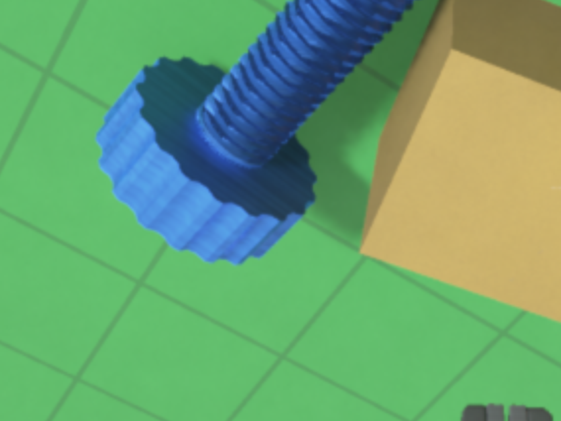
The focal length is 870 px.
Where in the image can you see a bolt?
[233, 132]

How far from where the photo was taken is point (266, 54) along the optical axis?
0.590 feet

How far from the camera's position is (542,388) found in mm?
257

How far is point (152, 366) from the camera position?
0.279 metres

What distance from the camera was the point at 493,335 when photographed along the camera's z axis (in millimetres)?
249

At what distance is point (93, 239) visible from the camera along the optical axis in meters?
0.254

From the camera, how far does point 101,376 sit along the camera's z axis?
0.285 m

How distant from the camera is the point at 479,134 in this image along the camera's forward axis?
160mm

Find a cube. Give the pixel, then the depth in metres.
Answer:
(520, 150), 0.160 metres

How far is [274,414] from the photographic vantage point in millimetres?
282
